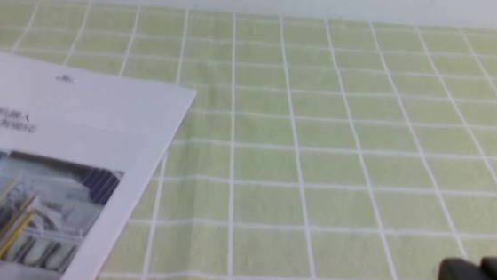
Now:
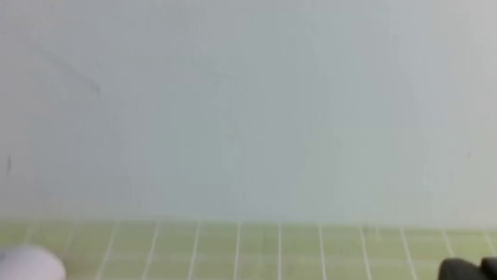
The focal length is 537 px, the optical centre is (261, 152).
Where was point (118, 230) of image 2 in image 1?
[42, 7]
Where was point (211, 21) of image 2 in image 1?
out of view
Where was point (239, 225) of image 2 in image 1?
[187, 12]
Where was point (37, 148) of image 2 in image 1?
out of view
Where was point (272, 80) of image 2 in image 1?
out of view
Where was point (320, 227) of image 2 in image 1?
[281, 18]
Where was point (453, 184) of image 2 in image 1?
out of view
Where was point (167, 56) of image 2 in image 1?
out of view
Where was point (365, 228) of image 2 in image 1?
[330, 22]
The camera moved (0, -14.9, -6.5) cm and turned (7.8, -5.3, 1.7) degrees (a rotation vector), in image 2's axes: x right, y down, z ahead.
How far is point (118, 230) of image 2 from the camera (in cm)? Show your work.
Same point in image 1: (42, 7)
Lens distortion: small
Without the rotation = (42, 7) rotated by (-7.8, 5.3, -1.7) degrees = (100, 92)
Parallax in y = 92 - 230 = -138 px
Pixels from centre = 92 - 152 = -60 px
Depth = (focal length * move down - pixels from centre * move ahead) / parallax = (537 * (-14.9) - (-60) * (-6.5)) / (-138) = (-8001.3 - 390) / (-138) = -8391.3 / (-138) = 60.8 cm
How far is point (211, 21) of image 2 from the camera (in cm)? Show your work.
Same point in image 1: out of view, so can't triangulate
Depth by eye ~ 50.5 cm
